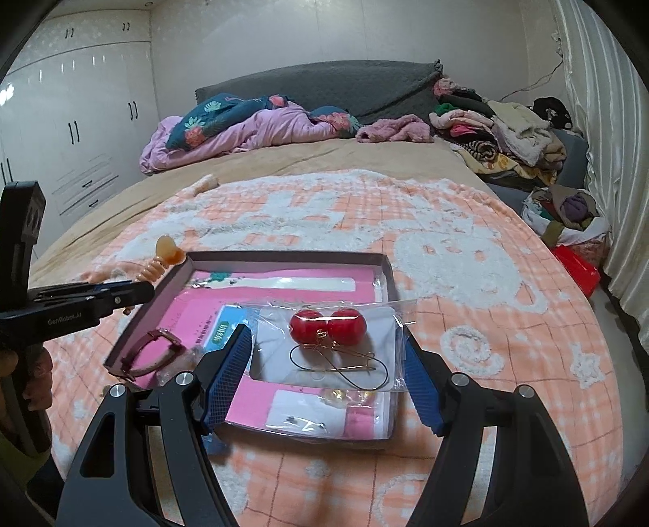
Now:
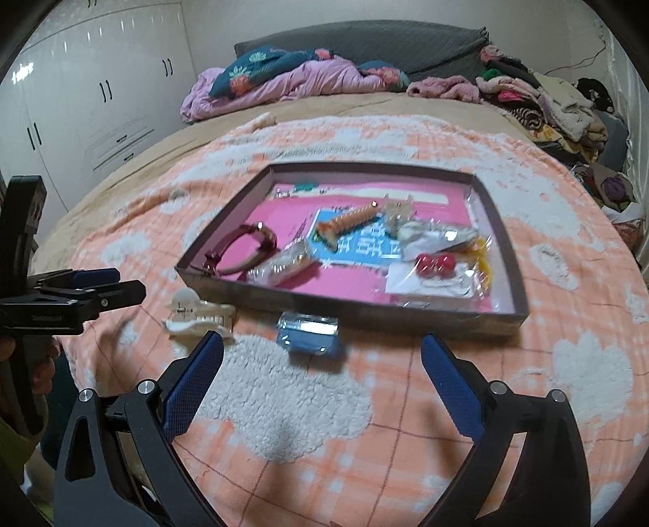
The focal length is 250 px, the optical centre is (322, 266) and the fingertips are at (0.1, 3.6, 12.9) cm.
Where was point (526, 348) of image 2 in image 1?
[407, 456]
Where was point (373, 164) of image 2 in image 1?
[278, 252]
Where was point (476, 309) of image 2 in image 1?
[349, 424]
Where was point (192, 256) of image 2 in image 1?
[116, 355]
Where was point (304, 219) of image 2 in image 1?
[209, 316]
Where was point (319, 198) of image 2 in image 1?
[227, 290]
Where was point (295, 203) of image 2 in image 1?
[206, 296]
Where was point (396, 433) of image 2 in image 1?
[267, 517]
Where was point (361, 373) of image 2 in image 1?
[240, 468]
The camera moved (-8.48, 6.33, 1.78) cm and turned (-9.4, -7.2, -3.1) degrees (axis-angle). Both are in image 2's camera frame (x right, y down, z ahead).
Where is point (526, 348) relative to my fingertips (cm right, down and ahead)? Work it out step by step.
Match in image 1: (407, 456)
Lens distortion: too large to triangulate
Depth ≈ 14.3 cm
Right of the camera ≈ 16.6 cm
Down from the camera ≈ 6.7 cm
From the fingertips = (right, down, depth) − fingertips = (16.6, 6.7, 14.3) − (0.1, 3.6, 12.9) = (16.5, 3.1, 1.4) cm
Between the fingers? no
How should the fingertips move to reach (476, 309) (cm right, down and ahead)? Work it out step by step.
Match in image 1: (349, 424)
Lens distortion: too large to triangulate
Depth ≈ 17.0 cm
Right of the camera ≈ 12.3 cm
Down from the camera ≈ 3.5 cm
From the fingertips = (right, down, depth) − fingertips = (12.3, 3.5, 17.0) − (0.1, 3.6, 12.9) = (12.2, -0.1, 4.1) cm
Between the fingers? no
